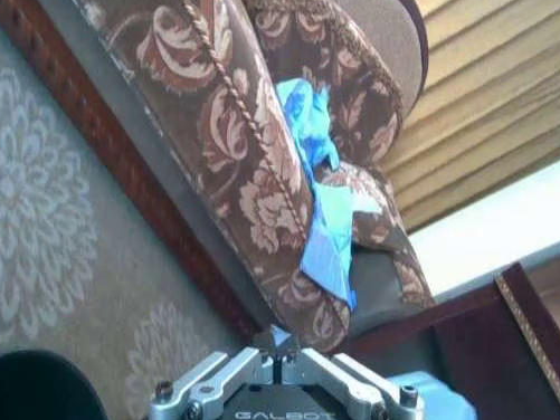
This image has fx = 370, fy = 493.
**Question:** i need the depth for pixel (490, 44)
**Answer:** approx. 2.471 m

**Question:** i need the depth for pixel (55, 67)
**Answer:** approx. 0.710 m

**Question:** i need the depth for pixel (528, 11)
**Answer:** approx. 2.385 m

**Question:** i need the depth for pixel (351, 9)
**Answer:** approx. 1.628 m

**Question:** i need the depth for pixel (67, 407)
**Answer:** approx. 0.428 m

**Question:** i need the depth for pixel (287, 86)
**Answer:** approx. 1.199 m

